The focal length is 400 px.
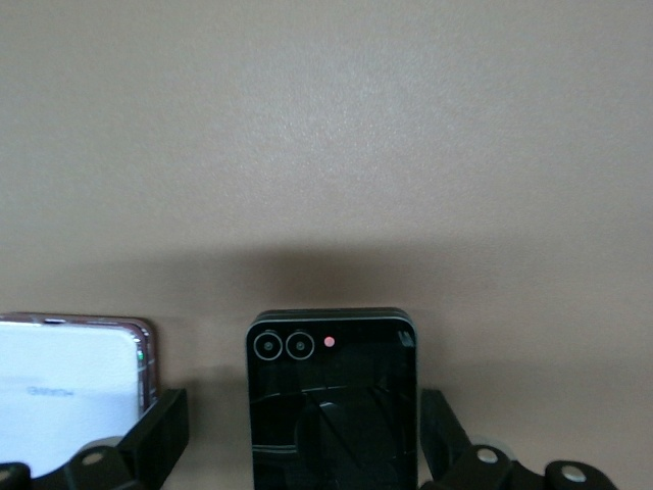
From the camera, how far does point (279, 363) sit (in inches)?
5.95

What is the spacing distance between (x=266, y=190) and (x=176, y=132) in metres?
0.045

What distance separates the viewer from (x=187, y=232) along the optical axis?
0.170 metres

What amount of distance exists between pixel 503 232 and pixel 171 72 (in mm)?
154

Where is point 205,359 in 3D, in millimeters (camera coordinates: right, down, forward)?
(-56, 50, 178)

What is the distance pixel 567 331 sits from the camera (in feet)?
0.569

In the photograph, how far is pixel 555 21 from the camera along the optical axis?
0.157m

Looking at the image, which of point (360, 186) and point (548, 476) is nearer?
point (548, 476)

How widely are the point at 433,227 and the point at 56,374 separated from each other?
172 mm

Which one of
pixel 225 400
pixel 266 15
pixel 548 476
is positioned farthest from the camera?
pixel 225 400

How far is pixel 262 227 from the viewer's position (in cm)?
17.0

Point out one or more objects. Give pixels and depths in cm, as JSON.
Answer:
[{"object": "white-lavender phone", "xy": [67, 383], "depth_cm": 16.6}, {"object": "small black phone", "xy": [332, 398], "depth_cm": 15.2}]

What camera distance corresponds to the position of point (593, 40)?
15.8cm

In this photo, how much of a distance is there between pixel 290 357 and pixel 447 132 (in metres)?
0.111

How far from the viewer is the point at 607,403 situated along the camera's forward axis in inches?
6.98

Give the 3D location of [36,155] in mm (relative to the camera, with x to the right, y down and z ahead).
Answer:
(-125, -40, 167)

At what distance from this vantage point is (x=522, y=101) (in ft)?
0.529
